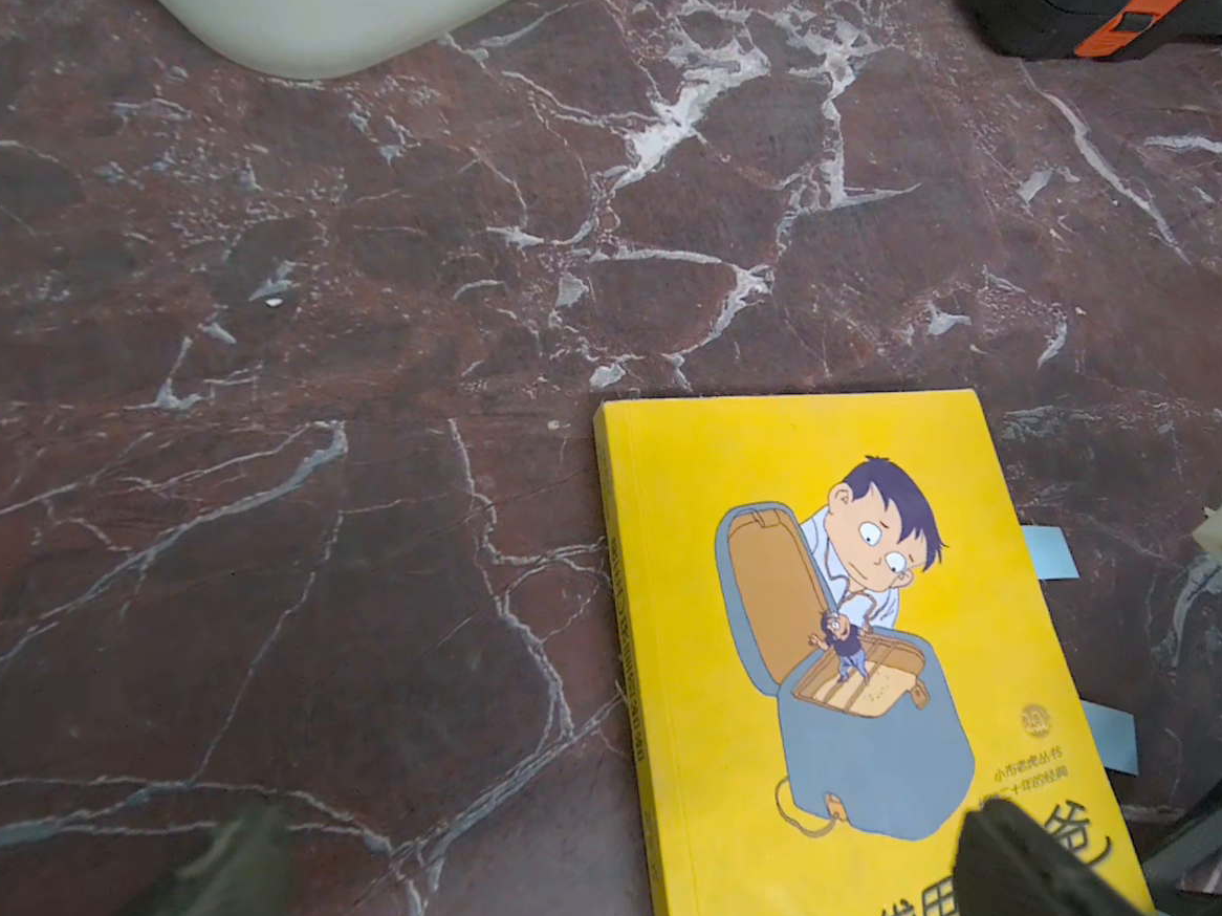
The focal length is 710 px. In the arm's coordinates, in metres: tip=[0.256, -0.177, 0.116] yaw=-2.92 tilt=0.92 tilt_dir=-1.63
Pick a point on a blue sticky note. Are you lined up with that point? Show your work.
Blue sticky note: pixel (1052, 545)
Where the gripper would land, going straight down: (482, 791)
Offset right in the image ≈ 0.219 m
Offset up in the image ≈ 0.079 m
Image right, in the arm's axes = (cos(yaw), sin(yaw)) = (cos(-2.92), sin(-2.92)) = (-0.976, -0.220)
Image up, in the arm's axes = (-sin(yaw), cos(yaw)) = (0.220, -0.976)
Move = offset right * image right + offset up * image up = 0.219 * (-0.976, -0.220) + 0.079 * (0.220, -0.976) = (-0.196, -0.125) m
New position = tip + move = (0.256, -0.177) + (-0.196, -0.125) = (0.060, -0.302) m
Distance to move = sqrt((-0.196)^2 + (-0.125)^2) = 0.232 m
Lined up (within 0.02 m)? 0.232 >= 0.02, so no
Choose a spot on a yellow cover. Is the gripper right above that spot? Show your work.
Yellow cover: pixel (822, 750)
Where the gripper would land, going straight down: (482, 791)
Offset right in the image ≈ 0.094 m
Offset up in the image ≈ 0.009 m
Image right, in the arm's axes = (cos(yaw), sin(yaw)) = (cos(-2.92), sin(-2.92)) = (-0.976, -0.220)
Image up, in the arm's axes = (-sin(yaw), cos(yaw)) = (0.220, -0.976)
Move = offset right * image right + offset up * image up = 0.094 * (-0.976, -0.220) + 0.009 * (0.220, -0.976) = (-0.090, -0.029) m
New position = tip + move = (0.256, -0.177) + (-0.090, -0.029) = (0.166, -0.206) m
Distance to move = sqrt((-0.090)^2 + (-0.029)^2) = 0.095 m
Lined up (within 0.02 m)? 0.095 >= 0.02, so no
